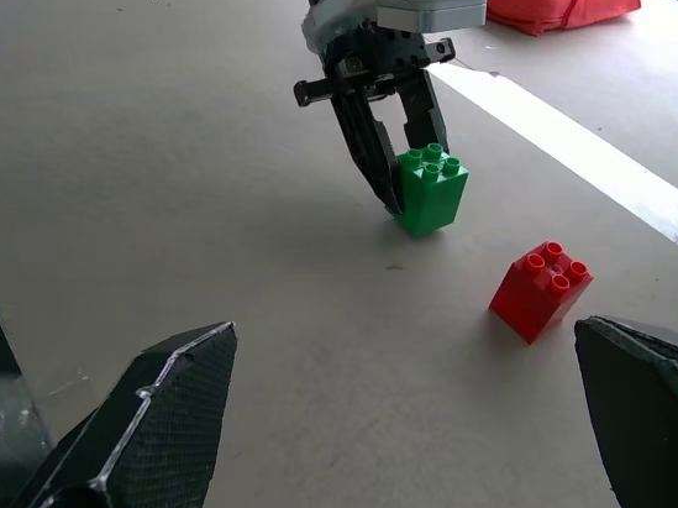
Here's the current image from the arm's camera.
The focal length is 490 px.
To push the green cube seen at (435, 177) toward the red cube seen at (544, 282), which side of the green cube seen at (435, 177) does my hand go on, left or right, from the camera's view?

left

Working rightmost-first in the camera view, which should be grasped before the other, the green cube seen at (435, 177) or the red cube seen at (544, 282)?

the red cube

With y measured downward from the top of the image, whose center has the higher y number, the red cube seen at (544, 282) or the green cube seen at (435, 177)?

the red cube

